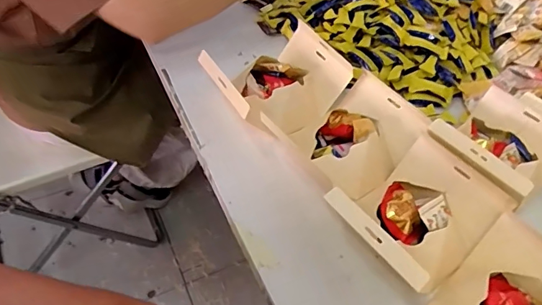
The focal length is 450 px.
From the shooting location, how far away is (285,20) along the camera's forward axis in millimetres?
748

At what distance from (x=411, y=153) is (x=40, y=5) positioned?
52.5 cm

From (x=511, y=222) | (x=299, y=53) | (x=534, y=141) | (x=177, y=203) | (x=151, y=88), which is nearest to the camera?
(x=511, y=222)

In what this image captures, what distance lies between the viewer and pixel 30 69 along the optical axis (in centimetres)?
80.4

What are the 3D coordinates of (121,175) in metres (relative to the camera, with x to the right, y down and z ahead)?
(-0.382, 0.059, 1.169)

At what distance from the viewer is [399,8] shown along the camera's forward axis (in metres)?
0.722

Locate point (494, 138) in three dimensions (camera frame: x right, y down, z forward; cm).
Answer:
(27.9, -1.8, 56.1)

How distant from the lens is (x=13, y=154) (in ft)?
3.091

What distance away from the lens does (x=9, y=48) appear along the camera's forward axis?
2.531ft

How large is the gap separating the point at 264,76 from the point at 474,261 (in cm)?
35.0

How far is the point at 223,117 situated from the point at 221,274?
76.3cm

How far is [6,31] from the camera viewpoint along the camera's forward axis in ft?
2.457

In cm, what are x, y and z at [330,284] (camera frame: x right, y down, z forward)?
(6.2, 13.6, 46.4)

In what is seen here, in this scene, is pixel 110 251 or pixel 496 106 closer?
pixel 496 106

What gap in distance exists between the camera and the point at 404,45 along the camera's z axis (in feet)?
2.245

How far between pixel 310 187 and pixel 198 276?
31.46 inches

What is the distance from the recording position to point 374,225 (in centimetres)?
44.0

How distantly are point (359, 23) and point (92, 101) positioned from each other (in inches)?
20.28

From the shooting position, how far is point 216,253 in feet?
4.358

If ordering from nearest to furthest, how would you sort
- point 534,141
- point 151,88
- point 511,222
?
point 511,222 < point 534,141 < point 151,88

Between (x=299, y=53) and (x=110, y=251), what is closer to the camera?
(x=299, y=53)

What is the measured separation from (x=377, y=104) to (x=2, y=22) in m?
0.606
